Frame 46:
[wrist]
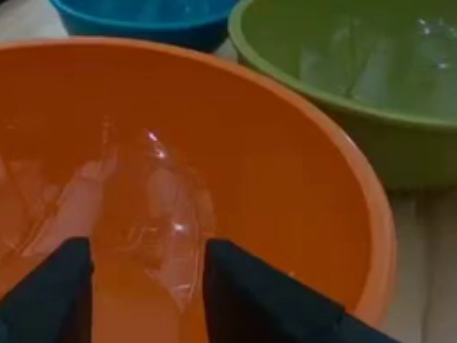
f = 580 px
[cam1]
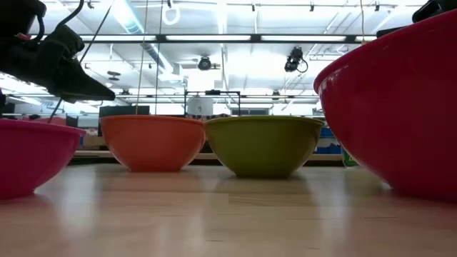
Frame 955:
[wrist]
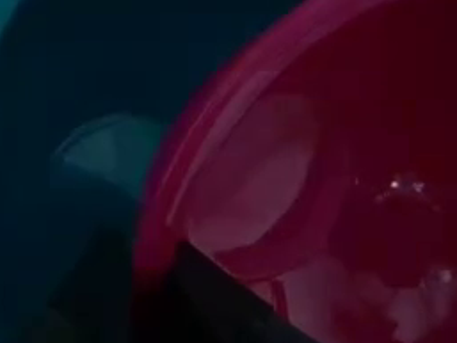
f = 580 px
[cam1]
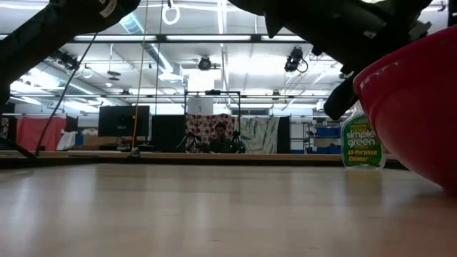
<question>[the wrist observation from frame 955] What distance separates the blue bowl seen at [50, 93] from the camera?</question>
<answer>roughly 0.133 m</answer>
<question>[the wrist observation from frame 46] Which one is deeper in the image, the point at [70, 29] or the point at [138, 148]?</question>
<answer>the point at [70, 29]</answer>
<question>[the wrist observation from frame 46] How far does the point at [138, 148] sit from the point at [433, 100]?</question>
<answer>roughly 0.222 m</answer>
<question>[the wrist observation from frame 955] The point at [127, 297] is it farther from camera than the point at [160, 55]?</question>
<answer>nope</answer>
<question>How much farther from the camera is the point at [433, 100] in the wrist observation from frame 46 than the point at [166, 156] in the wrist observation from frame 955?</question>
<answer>0.326 m</answer>
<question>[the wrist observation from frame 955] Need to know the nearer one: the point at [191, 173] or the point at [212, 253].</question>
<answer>the point at [191, 173]</answer>
